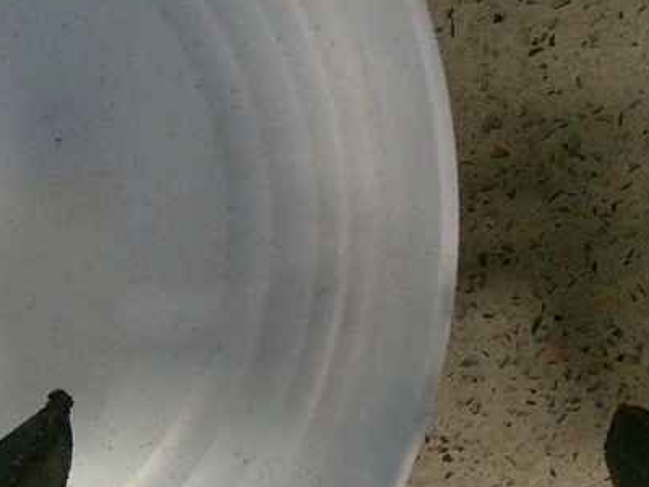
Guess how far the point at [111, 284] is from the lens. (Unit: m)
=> It's roughly 0.119 m from the lens.
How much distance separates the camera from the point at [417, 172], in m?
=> About 0.102 m from the camera.
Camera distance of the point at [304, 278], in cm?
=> It's roughly 11.6 cm from the lens.
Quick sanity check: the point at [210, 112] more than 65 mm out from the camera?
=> Yes.
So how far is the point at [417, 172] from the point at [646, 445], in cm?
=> Close to 5.1 cm.
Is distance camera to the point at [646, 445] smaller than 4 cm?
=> No.
